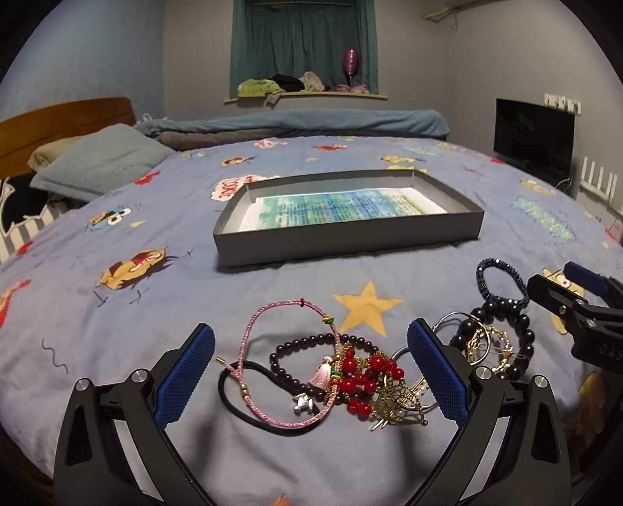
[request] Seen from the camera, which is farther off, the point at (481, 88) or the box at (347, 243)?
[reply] the point at (481, 88)
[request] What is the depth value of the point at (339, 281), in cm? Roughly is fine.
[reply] ~20 cm
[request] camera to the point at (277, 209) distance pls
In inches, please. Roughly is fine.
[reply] ~13 in
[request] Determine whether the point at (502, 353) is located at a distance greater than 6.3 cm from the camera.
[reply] yes
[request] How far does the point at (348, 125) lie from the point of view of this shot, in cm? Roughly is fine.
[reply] ~111 cm
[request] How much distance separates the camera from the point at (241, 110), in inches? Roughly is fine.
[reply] ~76 in
